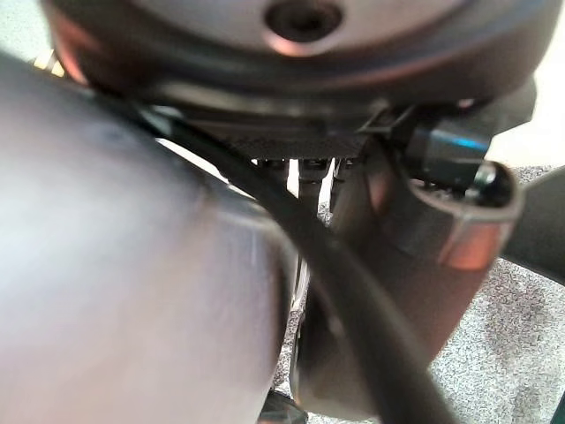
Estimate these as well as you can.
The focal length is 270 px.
- How far away from the viewer does pixel column 361, row 184 sit?
A. 207 mm B. 374 mm C. 64 mm D. 115 mm
- C. 64 mm
- Compute the depth of pixel column 283, row 264 in camera coordinates.
A. 84 mm B. 163 mm
- A. 84 mm
- Using depth, how far is pixel column 477, row 385 from pixel column 283, row 264?
A. 587 mm B. 1268 mm
- A. 587 mm
- For my depth test, please say which of pixel column 258, row 405 and pixel column 464, row 349 is the farther object.
A. pixel column 258, row 405 B. pixel column 464, row 349
- B. pixel column 464, row 349
- i need the depth for pixel column 477, row 385
A. 141 mm B. 485 mm C. 322 mm D. 213 mm
- B. 485 mm
- Is pixel column 510, row 370 in excess of 300 mm from the lens?
A. No B. Yes
- B. Yes
